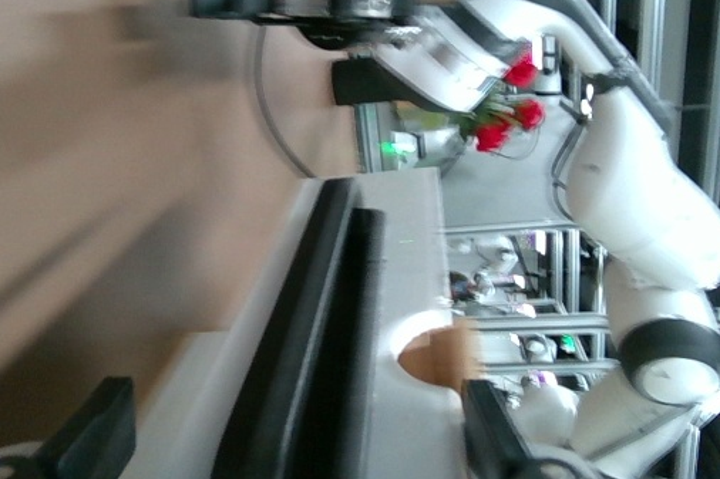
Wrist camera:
Along the camera's viewing axis, the handle at (303, 373) is seventeen centimetres out.
